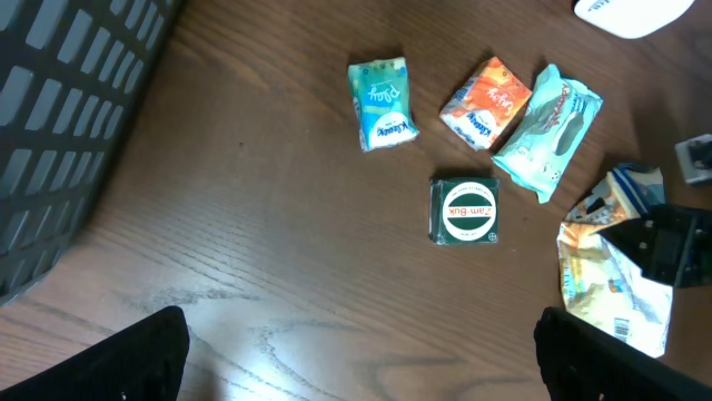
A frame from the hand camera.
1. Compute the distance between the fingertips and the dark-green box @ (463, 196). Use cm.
26.6 cm
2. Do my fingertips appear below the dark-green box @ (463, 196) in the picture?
yes
